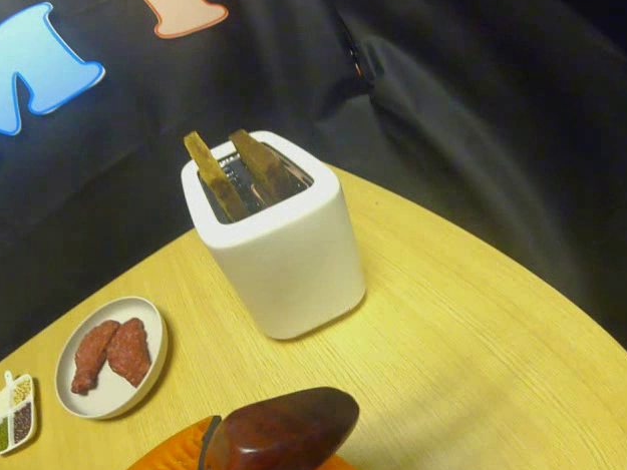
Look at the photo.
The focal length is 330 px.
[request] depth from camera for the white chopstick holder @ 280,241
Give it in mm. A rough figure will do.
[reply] 230 millimetres
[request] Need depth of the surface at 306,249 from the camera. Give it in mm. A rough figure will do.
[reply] 243 millimetres
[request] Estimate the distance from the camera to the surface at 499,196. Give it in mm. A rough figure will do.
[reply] 640 millimetres
